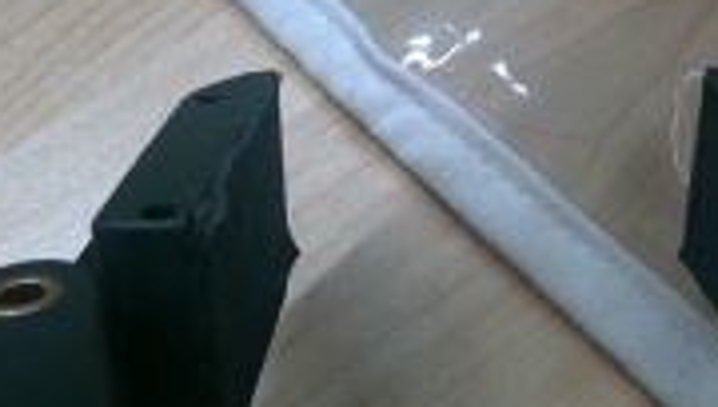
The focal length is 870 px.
Please compare the surface at (29, 289) and the surface at (592, 249) and say which is nearer to the camera.
The surface at (29, 289)
Checking: how far is the surface at (29, 289) from the surface at (185, 341)? [centimeters]
Around 1.2 cm
In this picture, how far from the camera is the surface at (668, 337)? [centimeters]
Around 10.8 cm
I want to know how far the surface at (185, 341) is from the camera. [centimeters]
Around 6.9 cm
What depth does the camera see the surface at (528, 281) at? [centimeters]
Around 11.4 cm
is the surface at (149, 249) closer than 9.1 cm to the camera
Answer yes or no.
Yes
please estimate depth for the surface at (161, 85)
[centimeters]
Around 13.1 cm
